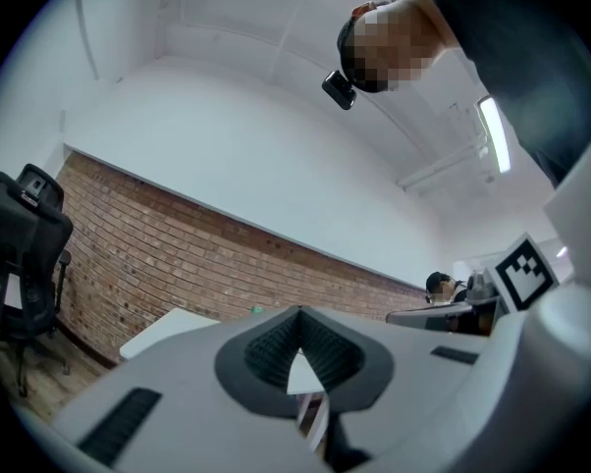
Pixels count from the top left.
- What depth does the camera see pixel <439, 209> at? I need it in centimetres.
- 220.3 cm.
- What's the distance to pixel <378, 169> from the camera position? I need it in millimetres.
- 1648 mm.
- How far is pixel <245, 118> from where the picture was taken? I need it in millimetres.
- 1056 mm.
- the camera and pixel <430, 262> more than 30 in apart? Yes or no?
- Yes.
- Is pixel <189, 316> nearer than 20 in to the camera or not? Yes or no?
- No.
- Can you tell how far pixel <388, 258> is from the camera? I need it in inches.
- 54.1 in.
